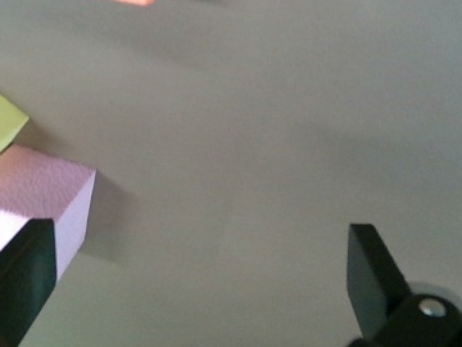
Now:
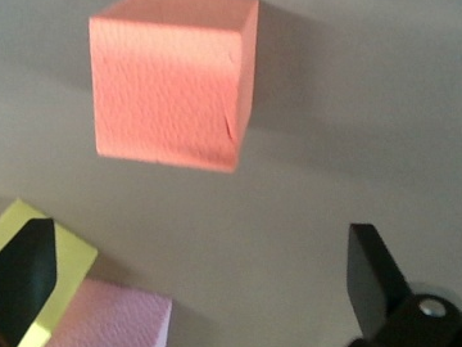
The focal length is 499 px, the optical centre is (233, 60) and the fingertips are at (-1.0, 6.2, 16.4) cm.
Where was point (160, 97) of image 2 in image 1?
out of view
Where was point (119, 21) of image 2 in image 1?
out of view
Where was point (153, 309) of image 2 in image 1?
[76, 175]
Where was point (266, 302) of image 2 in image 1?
[183, 177]
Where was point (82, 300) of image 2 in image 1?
[9, 160]
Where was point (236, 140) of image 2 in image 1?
out of view
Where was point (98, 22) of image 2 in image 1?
out of view
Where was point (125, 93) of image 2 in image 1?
out of view
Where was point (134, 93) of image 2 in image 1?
out of view
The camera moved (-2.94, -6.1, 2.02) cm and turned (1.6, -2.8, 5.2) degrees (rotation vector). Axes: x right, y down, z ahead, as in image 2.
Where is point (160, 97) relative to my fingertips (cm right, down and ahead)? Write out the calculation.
Same point in image 1: out of view, so can't triangulate
Estimated depth ≈ 19.7 cm
Right of the camera = (x − centre x) × depth ÷ focal length = (160 − 233) × 19.7 ÷ 499 = -2.9 cm
Down from the camera = (y − centre y) × depth ÷ focal length = (97 − 60) × 19.7 ÷ 499 = 1.5 cm
From the fingertips = (right, down, depth) − fingertips = (-2.9, 1.5, 19.7) − (-1.0, 6.2, 16.4) = (-1.9, -4.7, 3.3) cm
Between the fingers? no
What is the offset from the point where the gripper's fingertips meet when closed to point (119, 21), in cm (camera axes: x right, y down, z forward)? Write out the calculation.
Same point in image 1: out of view, so can't triangulate
Estimated depth ≈ 19.1 cm
Right of the camera = (x − centre x) × depth ÷ focal length = (119 − 233) × 19.1 ÷ 499 = -4.4 cm
Down from the camera = (y − centre y) × depth ÷ focal length = (21 − 60) × 19.1 ÷ 499 = -1.5 cm
From the fingertips = (right, down, depth) − fingertips = (-4.4, -1.5, 19.1) − (-1.0, 6.2, 16.4) = (-3.4, -7.7, 2.7) cm
Between the fingers? no
